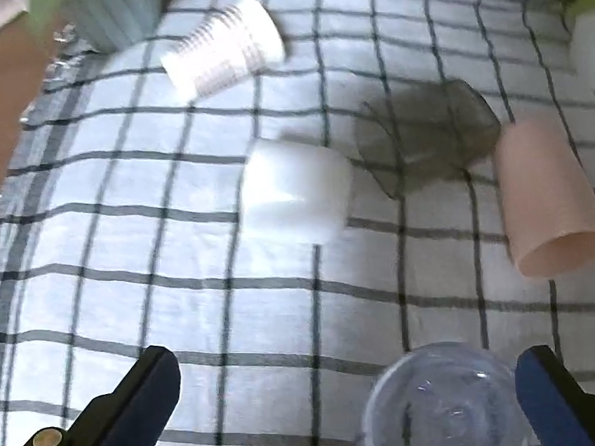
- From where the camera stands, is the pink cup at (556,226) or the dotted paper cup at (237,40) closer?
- The pink cup.
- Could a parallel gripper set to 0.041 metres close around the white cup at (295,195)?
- No.
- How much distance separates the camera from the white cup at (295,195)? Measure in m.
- It's 0.258 metres away.
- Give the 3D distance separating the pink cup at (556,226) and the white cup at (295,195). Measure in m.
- Close to 0.163 metres.
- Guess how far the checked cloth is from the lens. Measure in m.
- Its depth is about 0.294 metres.
